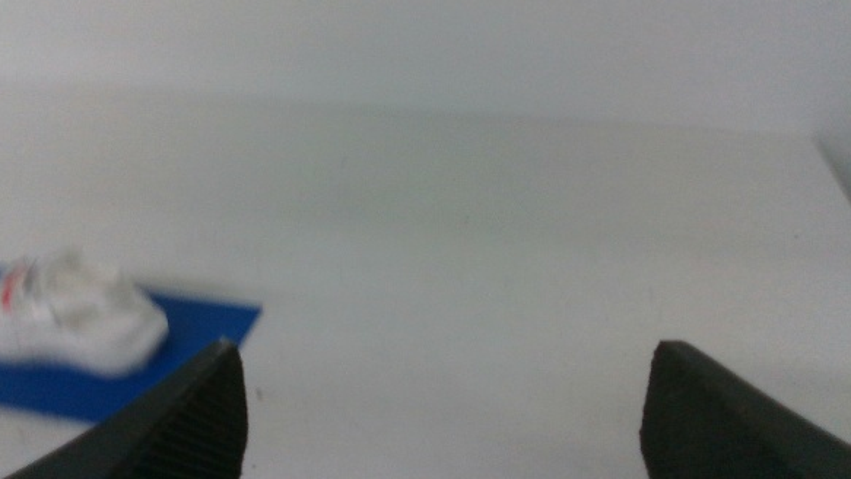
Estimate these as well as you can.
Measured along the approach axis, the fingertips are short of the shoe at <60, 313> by 8.7 inches.
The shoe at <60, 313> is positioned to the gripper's left.
